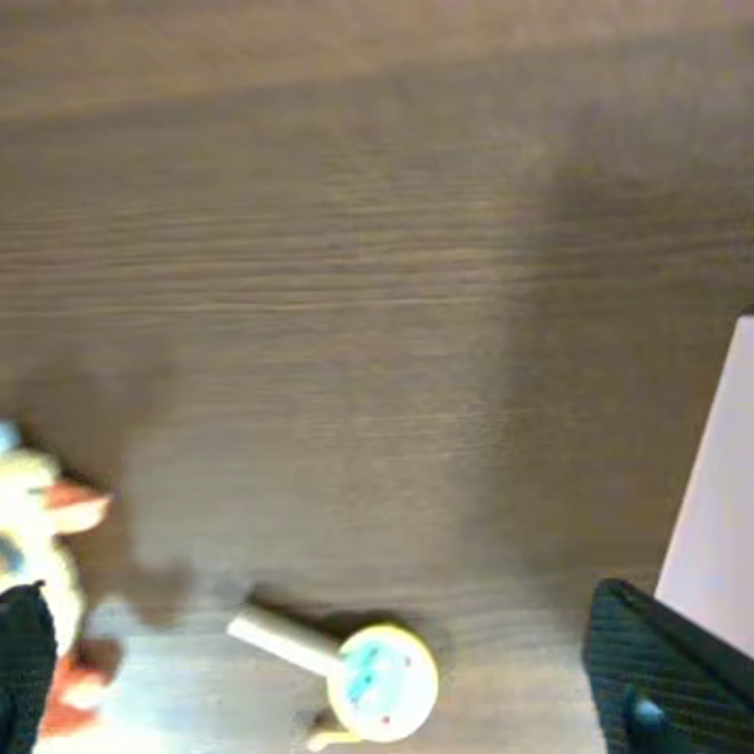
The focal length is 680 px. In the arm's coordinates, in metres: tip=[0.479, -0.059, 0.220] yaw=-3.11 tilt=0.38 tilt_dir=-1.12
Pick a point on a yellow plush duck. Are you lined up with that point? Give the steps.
Yellow plush duck: pixel (9, 503)
Going straight down, the gripper lands at: (402, 399)
Error right in the picture ~ -0.179 m
Error up in the picture ~ -0.049 m
Picture right, in the arm's axes = (cos(yaw), sin(yaw)) = (cos(-3.11), sin(-3.11)) = (-1.000, -0.032)
Picture up, in the arm's axes = (-sin(yaw), cos(yaw)) = (0.032, -1.000)
Move = error right * picture right + error up * picture up = -0.179 * (-1.000, -0.032) + (-0.049) * (0.032, -1.000) = (0.177, 0.055) m
New position = tip + move = (0.479, -0.059) + (0.177, 0.055) = (0.656, -0.004) m
Distance to move = sqrt(0.177**2 + 0.055**2) = 0.185 m
Lined up (within 0.02 m)? 0.185 >= 0.02, so no
